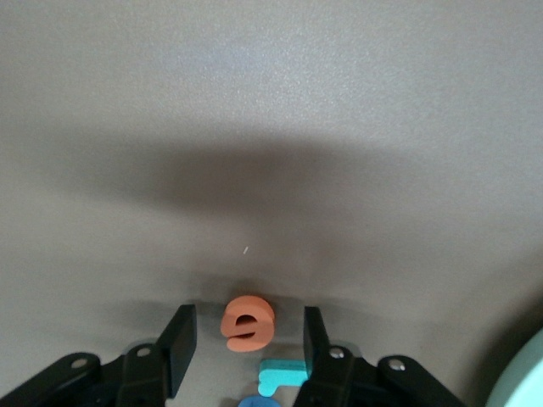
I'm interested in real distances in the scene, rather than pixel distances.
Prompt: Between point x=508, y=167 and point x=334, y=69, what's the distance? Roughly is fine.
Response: approximately 3in

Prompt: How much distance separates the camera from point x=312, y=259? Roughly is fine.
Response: approximately 6in

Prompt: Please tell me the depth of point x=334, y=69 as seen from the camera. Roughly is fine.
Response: approximately 5in

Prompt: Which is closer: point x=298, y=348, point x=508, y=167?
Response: point x=508, y=167

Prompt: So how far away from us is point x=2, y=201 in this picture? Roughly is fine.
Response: approximately 6in

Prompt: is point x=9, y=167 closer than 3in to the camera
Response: no

